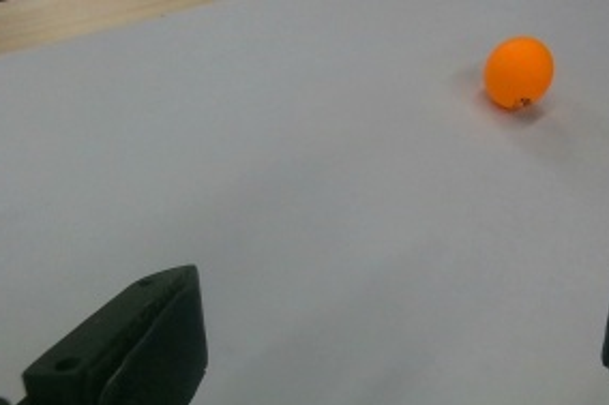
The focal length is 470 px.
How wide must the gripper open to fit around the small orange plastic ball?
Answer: For the small orange plastic ball, the width is 0.040 metres.
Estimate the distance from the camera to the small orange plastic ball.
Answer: The small orange plastic ball lies at roughly 0.264 metres from the camera.
